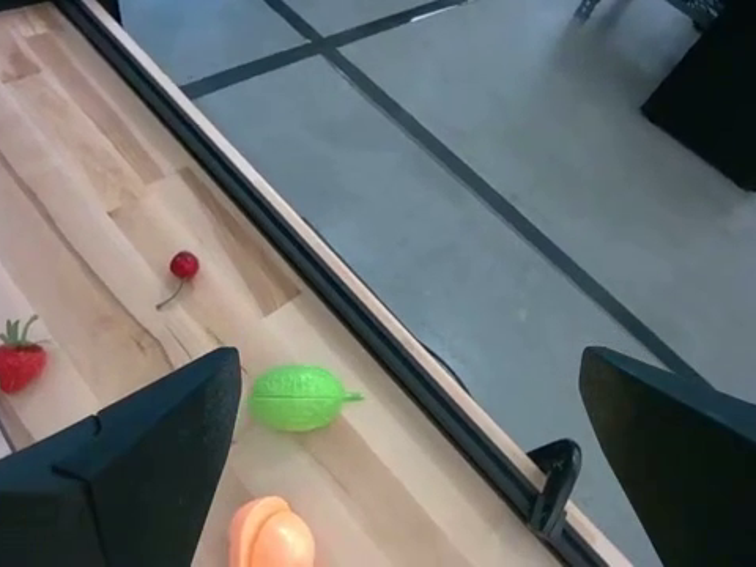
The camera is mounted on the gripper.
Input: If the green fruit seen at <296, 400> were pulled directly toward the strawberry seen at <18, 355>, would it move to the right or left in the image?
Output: Left.
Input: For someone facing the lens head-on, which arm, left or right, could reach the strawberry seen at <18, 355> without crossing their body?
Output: Right.
